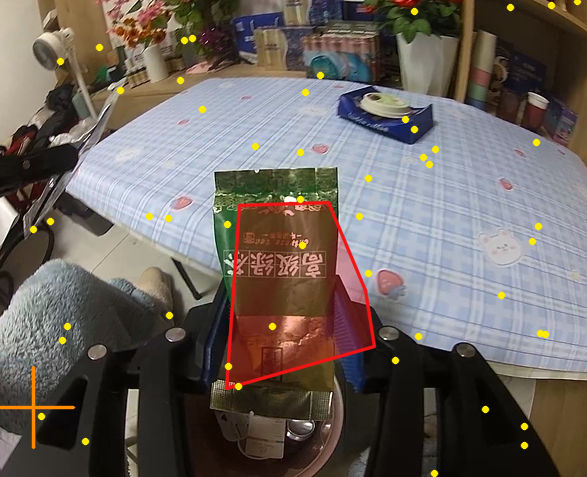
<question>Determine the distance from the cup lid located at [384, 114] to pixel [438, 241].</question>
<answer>23.9 centimeters</answer>
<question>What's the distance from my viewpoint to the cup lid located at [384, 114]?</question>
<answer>Estimated at 38.0 centimeters.</answer>
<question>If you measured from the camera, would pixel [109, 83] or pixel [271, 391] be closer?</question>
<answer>The nearer one is pixel [271, 391].</answer>
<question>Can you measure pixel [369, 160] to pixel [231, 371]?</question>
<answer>Somewhere around 32.5 centimeters.</answer>
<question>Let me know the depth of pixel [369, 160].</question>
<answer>35.2 centimeters or so.</answer>
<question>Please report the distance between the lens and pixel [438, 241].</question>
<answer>The depth is 25.2 centimeters.</answer>
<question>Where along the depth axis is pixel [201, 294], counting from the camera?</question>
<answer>Roughly 79.4 centimeters from the viewpoint.</answer>
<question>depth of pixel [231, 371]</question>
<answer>The depth is 10.4 centimeters.</answer>
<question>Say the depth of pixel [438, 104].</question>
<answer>It's roughly 50.6 centimeters from the lens.</answer>
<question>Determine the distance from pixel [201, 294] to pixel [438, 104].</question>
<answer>Best guess: 85.0 centimeters.</answer>
